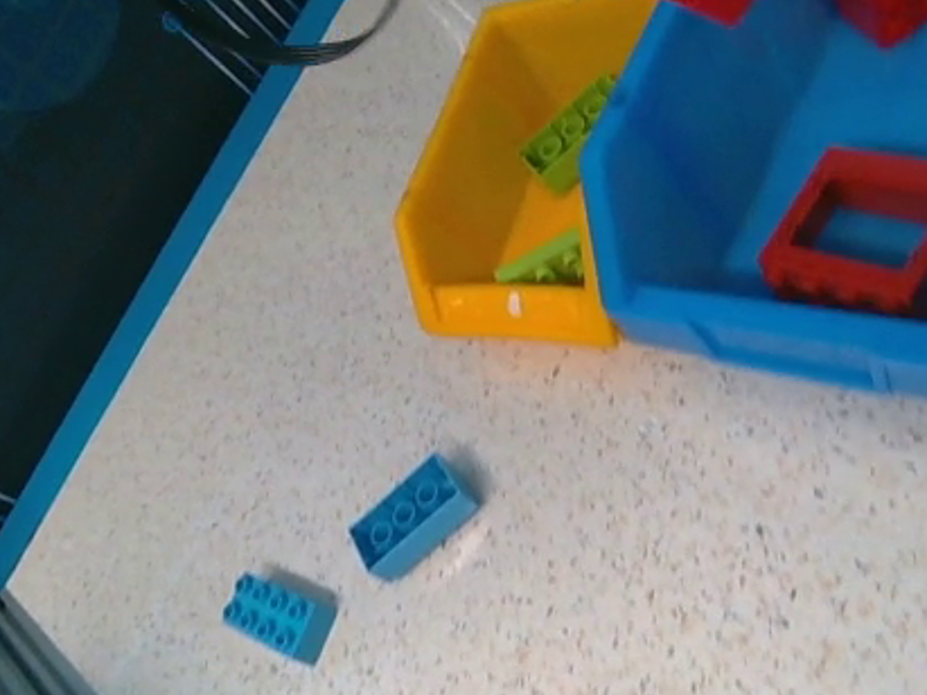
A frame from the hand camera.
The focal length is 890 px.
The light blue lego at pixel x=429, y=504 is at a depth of 17.4 inches.
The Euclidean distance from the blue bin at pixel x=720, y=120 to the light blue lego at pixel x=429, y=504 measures 8.7 inches.
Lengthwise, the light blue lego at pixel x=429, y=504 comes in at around 2.6 inches.
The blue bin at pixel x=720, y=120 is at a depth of 15.2 inches.
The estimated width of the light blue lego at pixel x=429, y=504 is 1.4 inches.
